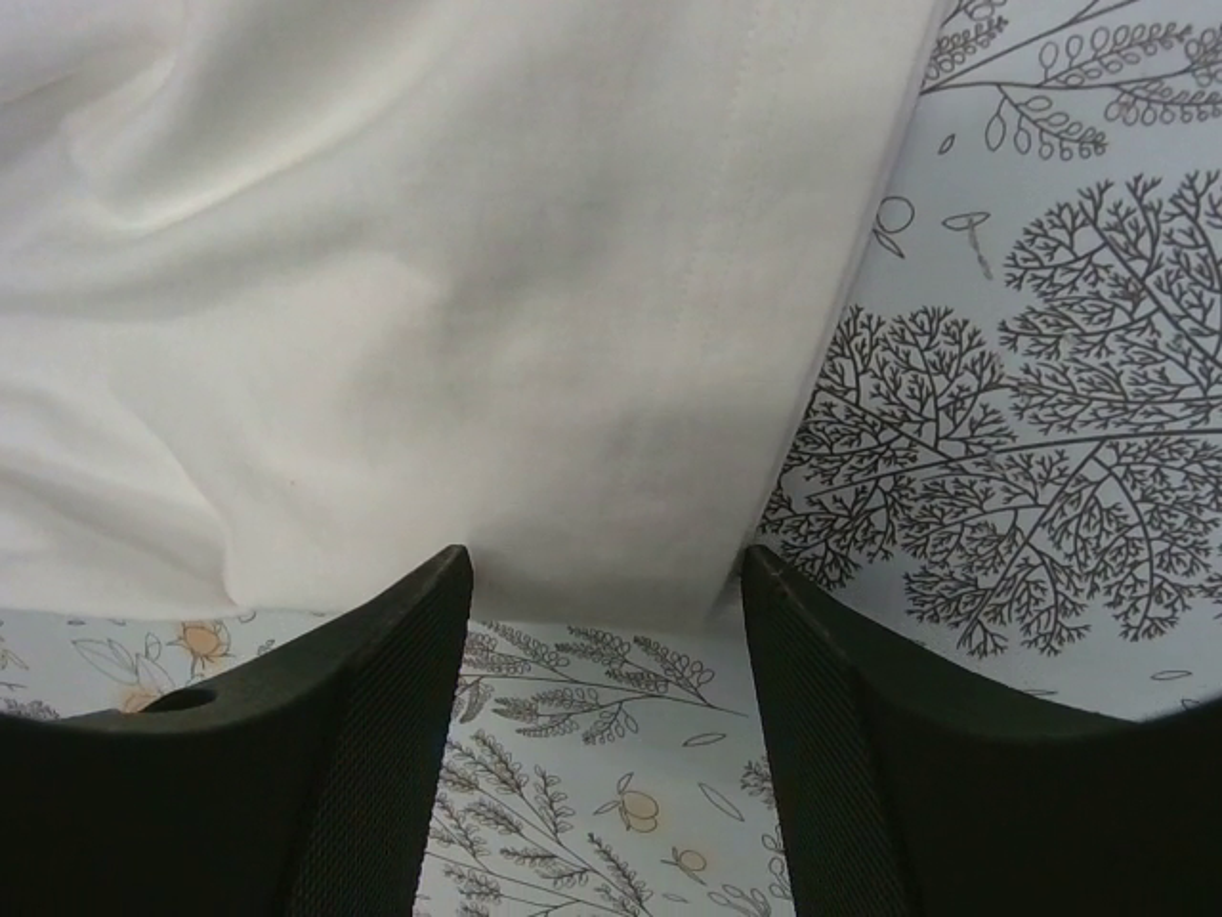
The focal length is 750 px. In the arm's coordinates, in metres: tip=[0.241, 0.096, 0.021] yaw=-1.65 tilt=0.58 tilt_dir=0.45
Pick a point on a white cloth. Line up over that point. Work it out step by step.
White cloth: pixel (375, 281)
Spot straight below the gripper: (616, 546)
Gap right in the image ≈ -0.048 m
Gap up in the image ≈ 0.052 m
Image right, in the arm's axes = (cos(yaw), sin(yaw)) = (cos(-1.65), sin(-1.65)) = (-0.079, -0.997)
Image up, in the arm's axes = (-sin(yaw), cos(yaw)) = (0.997, -0.079)
Move = gap right × image right + gap up × image up = -0.048 × (-0.079, -0.997) + 0.052 × (0.997, -0.079) = (0.056, 0.044) m
New position = tip + move = (0.241, 0.096) + (0.056, 0.044) = (0.297, 0.140) m
Distance to move = √(0.056² + 0.044²) = 0.071 m
Already lined up (within 0.02 m)? 0.071 ≥ 0.02, so no
